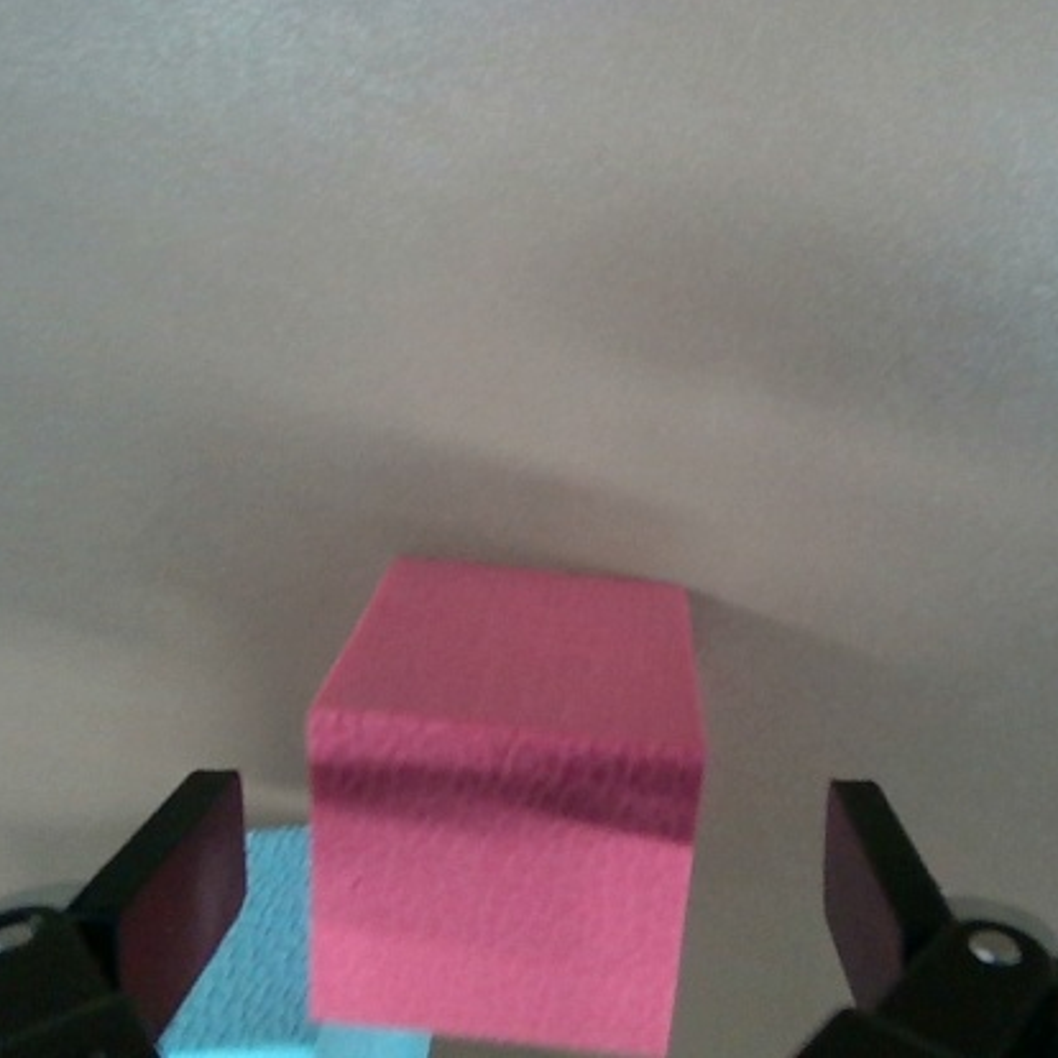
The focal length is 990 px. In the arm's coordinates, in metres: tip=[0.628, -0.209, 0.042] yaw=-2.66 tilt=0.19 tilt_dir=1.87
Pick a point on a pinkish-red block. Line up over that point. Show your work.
Pinkish-red block: pixel (509, 816)
Going straight down, the gripper lands at: (536, 830)
Gap right in the image: about -0.003 m
Gap up in the image: about 0.012 m
Image right, in the arm's axes = (cos(yaw), sin(yaw)) = (cos(-2.66), sin(-2.66)) = (-0.886, -0.463)
Image up, in the arm's axes = (-sin(yaw), cos(yaw)) = (0.463, -0.886)
Move = gap right * image right + gap up * image up = -0.003 * (-0.886, -0.463) + 0.012 * (0.463, -0.886) = (0.008, -0.009) m
Goal = tip + move = (0.628, -0.209) + (0.008, -0.009) = (0.636, -0.218) m
Distance to move = sqrt(0.008^2 + (-0.009)^2) = 0.012 m
Lined up before the move (within 0.02 m)? 0.012 < 0.02, so yes
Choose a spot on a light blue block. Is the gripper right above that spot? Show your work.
Light blue block: pixel (246, 957)
Going straight down, the gripper lands at: (536, 830)
Gap right in the image: about -0.057 m
Gap up in the image: about -0.036 m
Image right, in the arm's axes = (cos(yaw), sin(yaw)) = (cos(-2.66), sin(-2.66)) = (-0.886, -0.463)
Image up, in the arm's axes = (-sin(yaw), cos(yaw)) = (0.463, -0.886)
Move = gap right * image right + gap up * image up = -0.057 * (-0.886, -0.463) + (-0.036) * (0.463, -0.886) = (0.034, 0.058) m
Goal = tip + move = (0.628, -0.209) + (0.034, 0.058) = (0.662, -0.151) m
Distance to move = sqrt(0.034^2 + 0.058^2) = 0.067 m
Lined up (within 0.02 m)? 0.067 >= 0.02, so no
